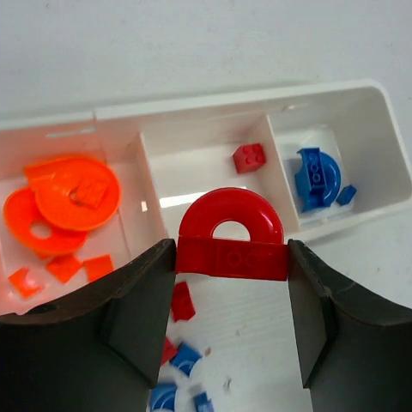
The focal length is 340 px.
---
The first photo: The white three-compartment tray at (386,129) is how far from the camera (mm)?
About 249mm

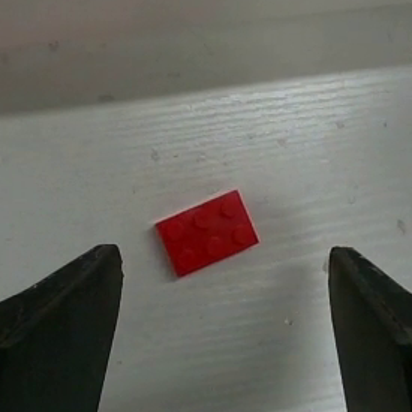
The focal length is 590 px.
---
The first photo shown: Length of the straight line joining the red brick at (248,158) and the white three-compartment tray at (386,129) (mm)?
About 106mm

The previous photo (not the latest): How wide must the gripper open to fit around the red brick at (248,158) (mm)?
About 25mm

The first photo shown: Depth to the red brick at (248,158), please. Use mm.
About 241mm

